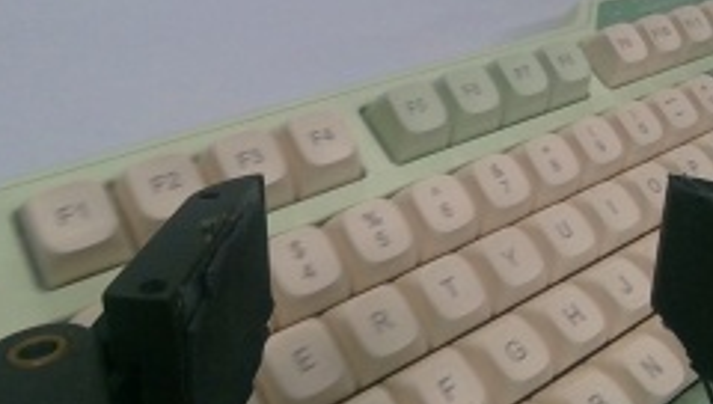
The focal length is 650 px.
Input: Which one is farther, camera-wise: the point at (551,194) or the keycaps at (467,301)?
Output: I think the point at (551,194).
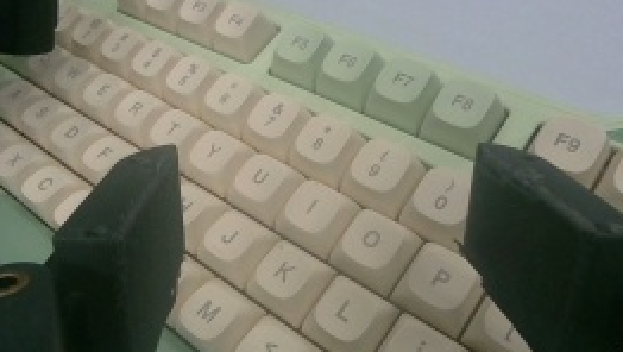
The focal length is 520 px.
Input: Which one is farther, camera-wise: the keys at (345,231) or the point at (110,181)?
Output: I think the keys at (345,231).
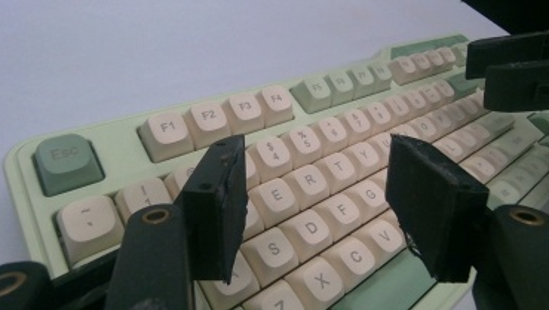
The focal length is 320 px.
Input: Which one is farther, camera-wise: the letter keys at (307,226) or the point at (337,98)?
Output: I think the point at (337,98).
